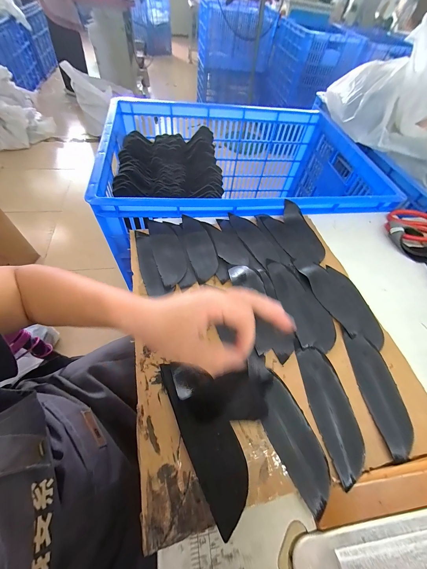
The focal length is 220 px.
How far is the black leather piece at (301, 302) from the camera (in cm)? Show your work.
Edge pixels: (279, 263), (325, 353)
Real size ≈ 15.6 cm
Apparent size = √((325 − 279)² + (353 − 263)²) = 101 px
Depth = focal length × real size ÷ apparent size = 220 × 15.6 ÷ 101 = 34.0 cm
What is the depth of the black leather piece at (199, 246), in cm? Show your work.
Edge pixels: (184, 216), (207, 281)
Real size ≈ 12.1 cm
Apparent size = √((207 − 184)² + (281 − 216)²) = 69 px
Depth = focal length × real size ÷ apparent size = 220 × 12.1 ÷ 69 = 38.6 cm
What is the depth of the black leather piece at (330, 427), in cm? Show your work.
Edge pixels: (307, 348), (358, 478)
Real size ≈ 16.7 cm
Apparent size = √((358 − 307)² + (478 − 348)²) = 140 px
Depth = focal length × real size ÷ apparent size = 220 × 16.7 ÷ 140 = 26.2 cm
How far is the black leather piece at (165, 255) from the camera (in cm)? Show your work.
Edge pixels: (151, 221), (174, 287)
Real size ≈ 11.9 cm
Apparent size = √((174 − 151)² + (287 − 221)²) = 70 px
Depth = focal length × real size ÷ apparent size = 220 × 11.9 ÷ 70 = 37.4 cm
